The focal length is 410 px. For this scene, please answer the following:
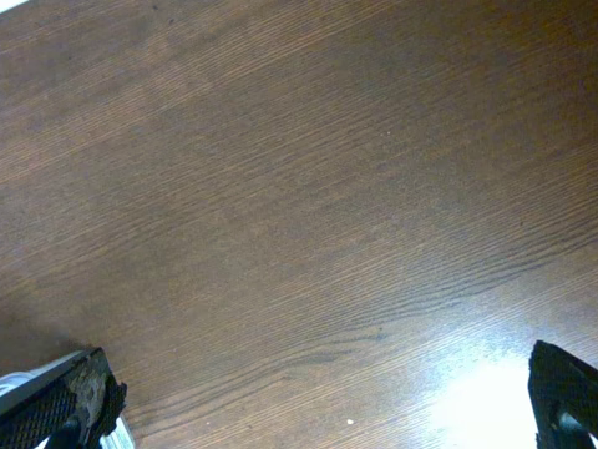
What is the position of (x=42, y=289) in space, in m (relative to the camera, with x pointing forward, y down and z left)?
(0.377, 0.061, 0.239)

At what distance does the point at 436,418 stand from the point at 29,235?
415mm

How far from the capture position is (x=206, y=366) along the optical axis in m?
0.374

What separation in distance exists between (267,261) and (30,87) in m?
0.275

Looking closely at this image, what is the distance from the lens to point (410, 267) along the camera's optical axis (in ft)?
1.212

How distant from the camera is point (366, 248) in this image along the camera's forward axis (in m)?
0.370

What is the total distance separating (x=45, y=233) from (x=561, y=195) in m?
0.479

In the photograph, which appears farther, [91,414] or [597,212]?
[597,212]

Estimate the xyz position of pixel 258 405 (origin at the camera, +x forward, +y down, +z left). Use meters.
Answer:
(0.373, 0.167, 0.037)

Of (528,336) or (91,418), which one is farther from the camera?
(528,336)

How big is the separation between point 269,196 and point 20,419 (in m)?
0.314

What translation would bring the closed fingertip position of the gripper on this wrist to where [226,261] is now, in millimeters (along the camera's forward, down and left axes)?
(278, -1, 68)

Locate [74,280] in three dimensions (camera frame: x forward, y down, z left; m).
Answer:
(0.377, 0.051, 0.209)

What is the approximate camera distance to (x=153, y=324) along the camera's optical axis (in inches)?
14.76

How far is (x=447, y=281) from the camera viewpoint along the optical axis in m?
0.369

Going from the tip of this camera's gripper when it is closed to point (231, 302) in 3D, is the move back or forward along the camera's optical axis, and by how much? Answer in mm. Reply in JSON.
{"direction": "forward", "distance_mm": 278}

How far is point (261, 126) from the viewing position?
37.3 centimetres

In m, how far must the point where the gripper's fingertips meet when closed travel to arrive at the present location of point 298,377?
0.297

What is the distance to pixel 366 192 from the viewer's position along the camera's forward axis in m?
0.370

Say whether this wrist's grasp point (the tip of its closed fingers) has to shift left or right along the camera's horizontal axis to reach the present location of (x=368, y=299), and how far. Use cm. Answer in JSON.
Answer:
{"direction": "right", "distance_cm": 6.3}

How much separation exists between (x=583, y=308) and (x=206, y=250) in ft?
1.156

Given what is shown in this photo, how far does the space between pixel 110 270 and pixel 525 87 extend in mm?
419

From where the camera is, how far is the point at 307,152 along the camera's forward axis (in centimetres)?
37.2

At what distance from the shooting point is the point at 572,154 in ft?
1.200
